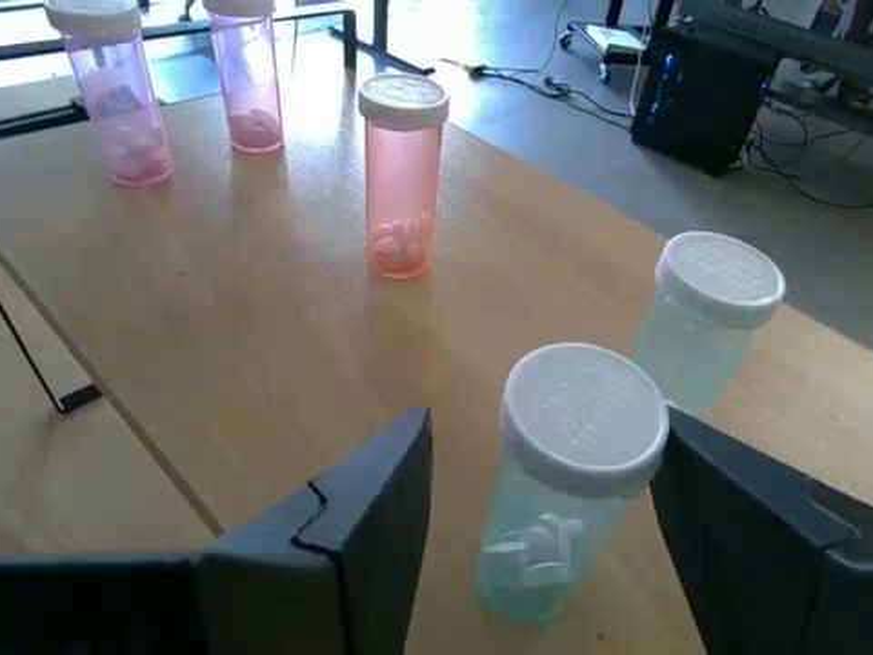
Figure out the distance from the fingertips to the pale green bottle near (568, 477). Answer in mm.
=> 27mm
